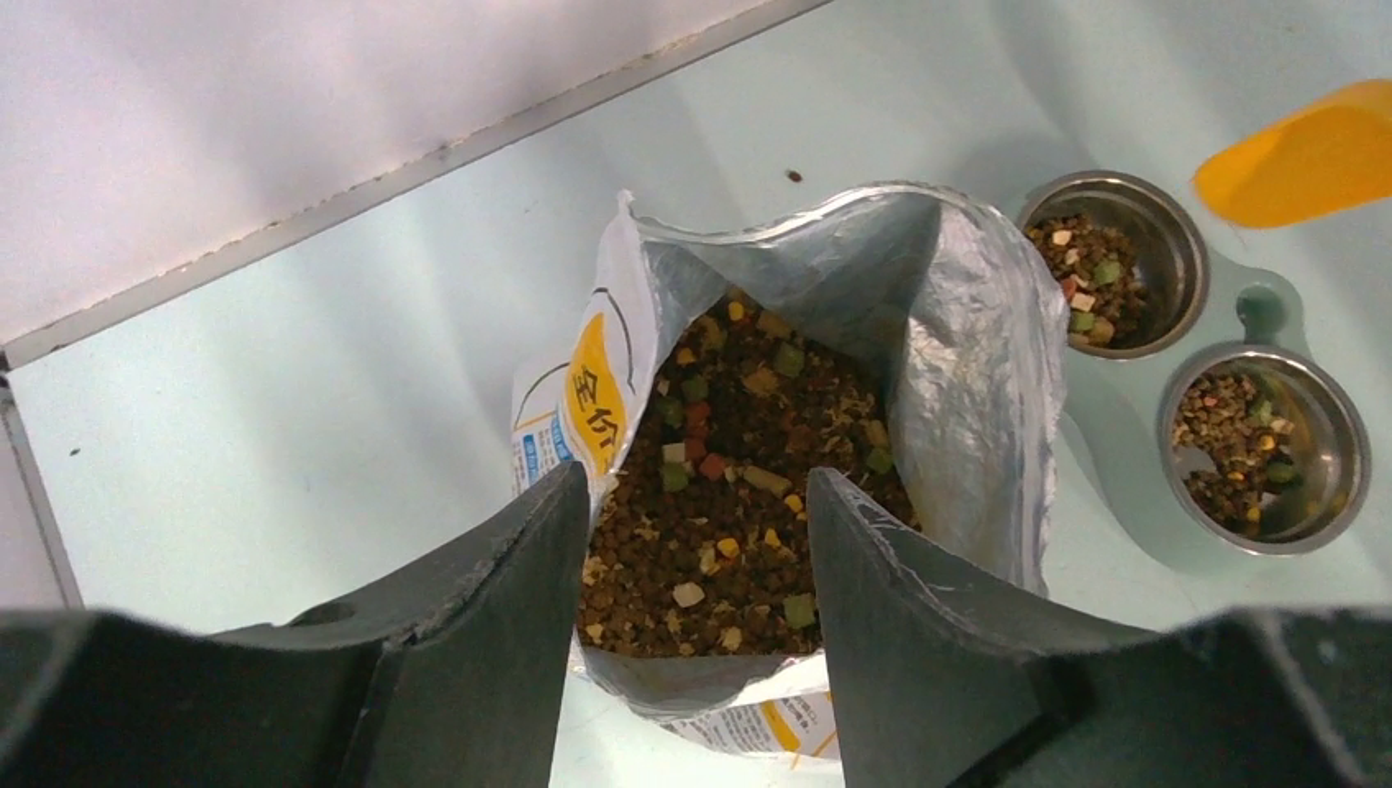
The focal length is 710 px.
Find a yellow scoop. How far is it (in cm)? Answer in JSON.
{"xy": [1307, 168], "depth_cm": 36.9}
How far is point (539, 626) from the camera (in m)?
0.11
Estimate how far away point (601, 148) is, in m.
0.54
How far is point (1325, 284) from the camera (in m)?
0.52
